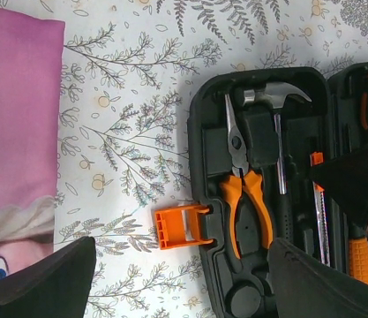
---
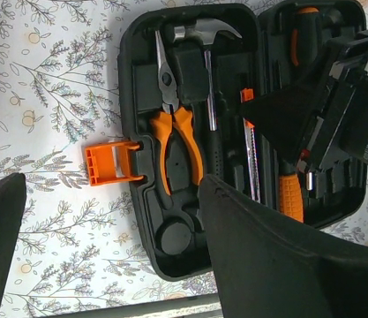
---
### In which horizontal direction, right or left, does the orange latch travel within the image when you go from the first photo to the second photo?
Left.

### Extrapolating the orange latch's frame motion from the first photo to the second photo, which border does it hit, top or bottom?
Top.

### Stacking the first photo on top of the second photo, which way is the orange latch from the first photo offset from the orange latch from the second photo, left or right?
Right.

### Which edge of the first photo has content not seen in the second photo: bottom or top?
Top.

